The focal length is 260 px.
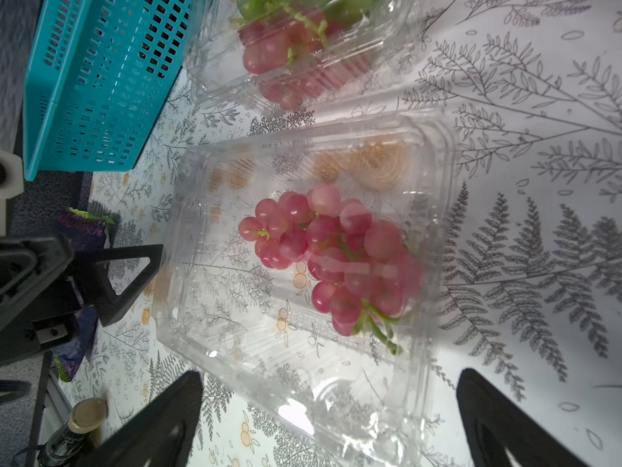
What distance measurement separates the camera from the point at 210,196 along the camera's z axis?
289mm

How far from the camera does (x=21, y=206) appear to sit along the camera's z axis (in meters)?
0.517

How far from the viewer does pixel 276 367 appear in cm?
20.8

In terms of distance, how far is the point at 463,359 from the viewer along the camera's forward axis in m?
0.132

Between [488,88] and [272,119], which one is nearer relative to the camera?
[488,88]

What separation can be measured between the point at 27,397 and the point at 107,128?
1.850ft

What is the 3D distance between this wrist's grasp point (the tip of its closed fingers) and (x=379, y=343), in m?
0.076

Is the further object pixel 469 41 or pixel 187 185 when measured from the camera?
pixel 187 185

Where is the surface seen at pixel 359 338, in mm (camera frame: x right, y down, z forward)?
(32, 64, 169)

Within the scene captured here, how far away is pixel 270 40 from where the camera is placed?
180 mm

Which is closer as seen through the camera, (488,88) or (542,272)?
(542,272)

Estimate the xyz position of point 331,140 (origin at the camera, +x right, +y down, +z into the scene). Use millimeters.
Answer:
(16, -66, 200)

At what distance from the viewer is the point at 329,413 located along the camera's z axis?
0.576ft

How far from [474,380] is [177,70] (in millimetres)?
440

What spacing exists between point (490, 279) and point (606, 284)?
0.042m

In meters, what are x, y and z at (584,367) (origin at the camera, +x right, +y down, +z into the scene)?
(0.118, 0.054, 0.105)

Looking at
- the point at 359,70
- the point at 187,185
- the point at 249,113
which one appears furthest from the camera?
the point at 187,185

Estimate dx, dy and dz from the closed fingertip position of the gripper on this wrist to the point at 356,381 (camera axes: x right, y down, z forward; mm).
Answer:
(23, 37, 72)

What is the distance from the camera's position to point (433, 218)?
0.489 ft

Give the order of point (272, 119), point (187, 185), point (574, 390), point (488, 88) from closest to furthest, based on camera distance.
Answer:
1. point (574, 390)
2. point (488, 88)
3. point (272, 119)
4. point (187, 185)

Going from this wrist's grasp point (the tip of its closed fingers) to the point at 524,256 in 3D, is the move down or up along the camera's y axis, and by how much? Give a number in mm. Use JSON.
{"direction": "up", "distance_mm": 41}

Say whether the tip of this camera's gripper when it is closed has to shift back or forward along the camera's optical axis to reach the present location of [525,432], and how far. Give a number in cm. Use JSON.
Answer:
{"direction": "back", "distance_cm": 3.1}

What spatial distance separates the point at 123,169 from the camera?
0.412 meters

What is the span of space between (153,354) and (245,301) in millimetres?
177

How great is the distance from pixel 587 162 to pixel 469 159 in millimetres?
48

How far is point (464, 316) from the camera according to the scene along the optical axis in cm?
13.4
